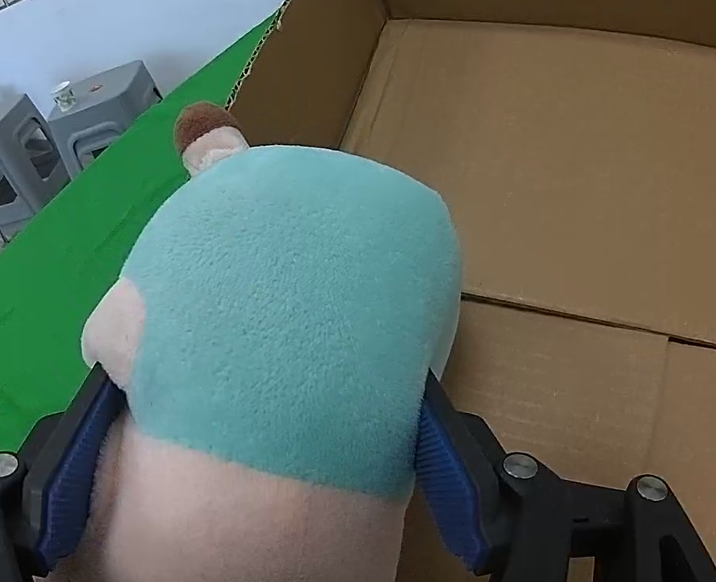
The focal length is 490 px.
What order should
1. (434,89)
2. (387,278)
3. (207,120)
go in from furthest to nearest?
(434,89), (207,120), (387,278)

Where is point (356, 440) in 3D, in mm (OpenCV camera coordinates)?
(1, 31, 97)

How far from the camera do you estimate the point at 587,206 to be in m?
0.191

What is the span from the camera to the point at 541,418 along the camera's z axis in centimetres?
16.2

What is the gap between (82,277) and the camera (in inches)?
13.63

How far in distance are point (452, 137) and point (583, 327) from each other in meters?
0.106

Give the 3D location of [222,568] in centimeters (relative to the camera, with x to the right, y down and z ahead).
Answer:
(-2.3, 5.5, 8.1)

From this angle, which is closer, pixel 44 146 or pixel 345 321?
pixel 345 321

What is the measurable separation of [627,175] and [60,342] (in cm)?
36.5

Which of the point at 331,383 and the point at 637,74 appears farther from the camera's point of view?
the point at 637,74

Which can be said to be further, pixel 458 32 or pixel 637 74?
pixel 458 32

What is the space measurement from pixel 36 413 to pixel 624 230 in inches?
13.69

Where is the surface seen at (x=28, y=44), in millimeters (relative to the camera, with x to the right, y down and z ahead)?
(-1541, -1174, 1707)

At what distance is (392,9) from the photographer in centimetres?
25.7

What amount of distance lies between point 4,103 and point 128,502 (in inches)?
94.62

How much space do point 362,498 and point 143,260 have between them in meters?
0.071

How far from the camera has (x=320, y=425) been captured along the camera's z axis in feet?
0.311

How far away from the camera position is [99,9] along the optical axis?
141.8 cm

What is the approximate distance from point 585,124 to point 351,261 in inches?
6.59

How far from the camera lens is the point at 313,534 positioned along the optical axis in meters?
0.089

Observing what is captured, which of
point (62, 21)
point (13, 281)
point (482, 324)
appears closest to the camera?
point (482, 324)

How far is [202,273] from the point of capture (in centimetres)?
9.8

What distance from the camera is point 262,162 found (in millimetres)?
110
